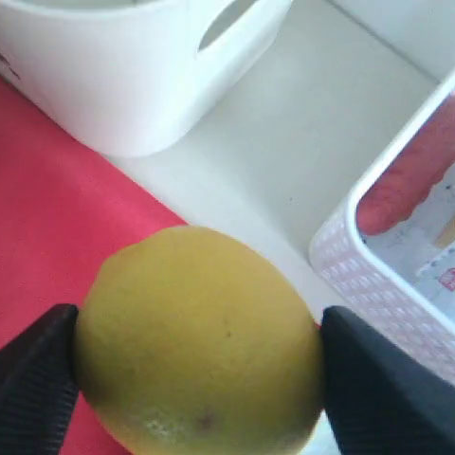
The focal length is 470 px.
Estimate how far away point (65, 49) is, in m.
0.145
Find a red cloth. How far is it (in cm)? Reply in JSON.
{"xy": [30, 208], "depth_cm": 25.1}
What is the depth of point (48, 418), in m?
0.096
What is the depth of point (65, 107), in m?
0.206
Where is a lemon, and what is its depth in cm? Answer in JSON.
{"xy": [198, 348], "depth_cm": 8.8}
